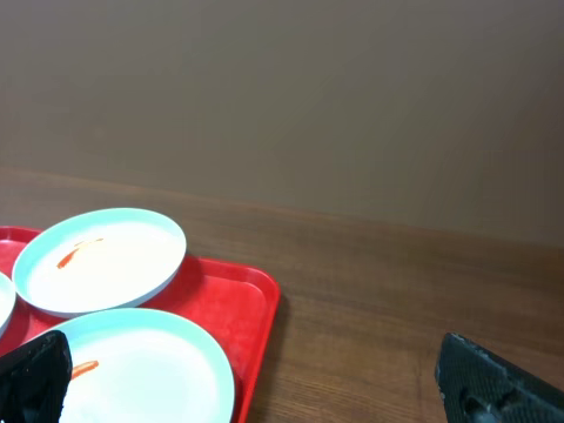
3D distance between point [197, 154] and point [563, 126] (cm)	52
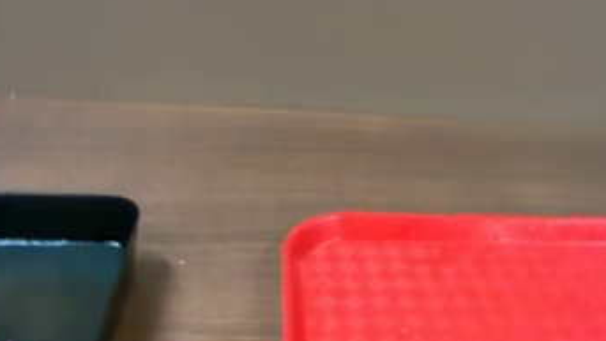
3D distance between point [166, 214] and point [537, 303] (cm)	27
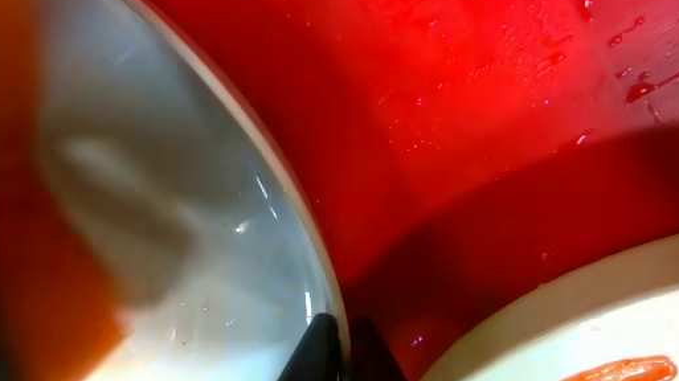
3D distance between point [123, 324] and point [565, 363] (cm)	11
